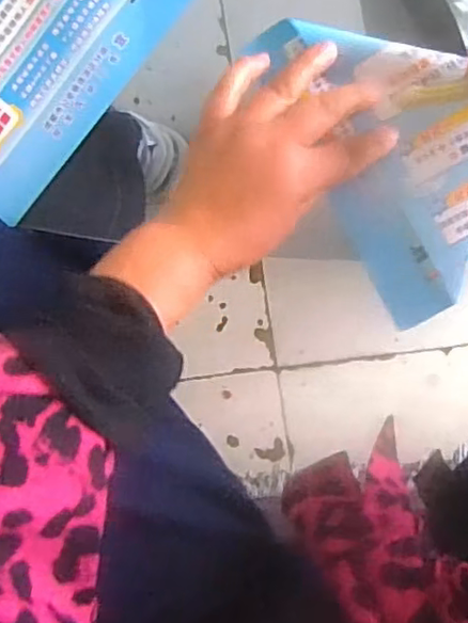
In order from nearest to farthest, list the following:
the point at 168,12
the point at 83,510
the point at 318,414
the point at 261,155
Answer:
1. the point at 83,510
2. the point at 261,155
3. the point at 168,12
4. the point at 318,414

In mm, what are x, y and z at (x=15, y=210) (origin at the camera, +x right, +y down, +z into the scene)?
(-145, -70, 448)

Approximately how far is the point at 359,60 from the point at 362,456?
58.3 centimetres

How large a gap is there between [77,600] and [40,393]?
9.8cm

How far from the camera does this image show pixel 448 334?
0.80m

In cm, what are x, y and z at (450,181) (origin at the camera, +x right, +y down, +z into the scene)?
(13.3, -7.9, 37.9)

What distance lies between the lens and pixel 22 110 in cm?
43.7

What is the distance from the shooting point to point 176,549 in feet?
1.41

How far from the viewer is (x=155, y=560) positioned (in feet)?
1.40

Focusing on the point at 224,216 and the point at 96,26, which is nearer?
the point at 224,216

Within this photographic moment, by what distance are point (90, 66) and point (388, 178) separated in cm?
20.9

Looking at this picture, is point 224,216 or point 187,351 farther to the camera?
point 187,351

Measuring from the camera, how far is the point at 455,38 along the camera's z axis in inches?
15.01

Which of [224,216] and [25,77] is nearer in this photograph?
[224,216]

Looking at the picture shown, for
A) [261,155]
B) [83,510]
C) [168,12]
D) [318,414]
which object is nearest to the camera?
[83,510]

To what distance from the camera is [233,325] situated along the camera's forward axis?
2.818 feet

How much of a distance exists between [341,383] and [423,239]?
47.6 cm

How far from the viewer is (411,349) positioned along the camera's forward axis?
0.81m

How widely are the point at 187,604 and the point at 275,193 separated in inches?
9.88

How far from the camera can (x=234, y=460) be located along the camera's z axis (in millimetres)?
880

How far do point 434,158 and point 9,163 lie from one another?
0.926 ft

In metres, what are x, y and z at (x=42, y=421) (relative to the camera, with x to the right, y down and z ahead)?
(-0.081, 0.045, 0.301)

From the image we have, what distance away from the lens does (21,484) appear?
0.950ft
